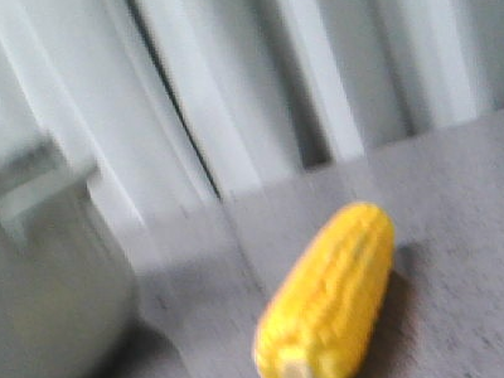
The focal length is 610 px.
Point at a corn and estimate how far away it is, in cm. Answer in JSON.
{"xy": [314, 326], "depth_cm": 26.7}
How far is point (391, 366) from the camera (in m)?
0.296
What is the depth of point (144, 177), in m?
0.728
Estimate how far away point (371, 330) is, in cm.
30.3
